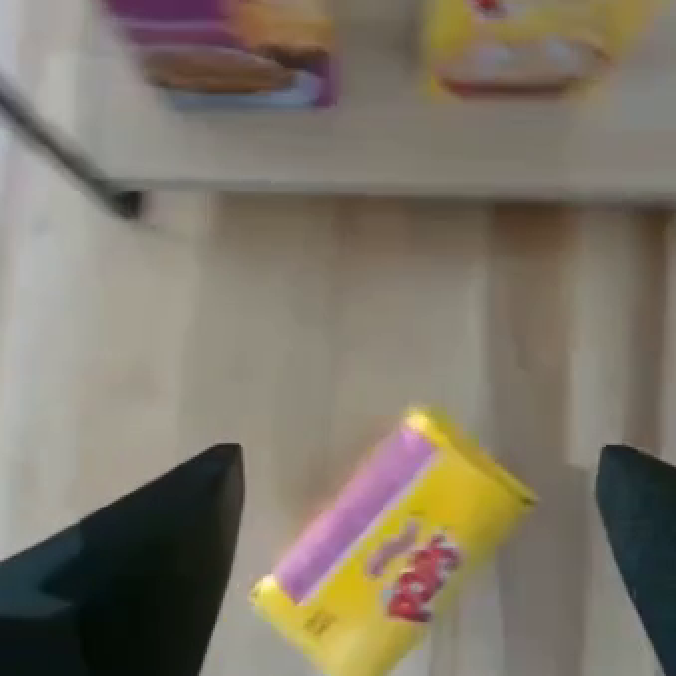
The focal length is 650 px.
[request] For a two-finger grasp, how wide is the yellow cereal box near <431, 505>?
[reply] approx. 4.0 centimeters
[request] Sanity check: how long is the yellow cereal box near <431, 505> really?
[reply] approx. 6.9 centimeters
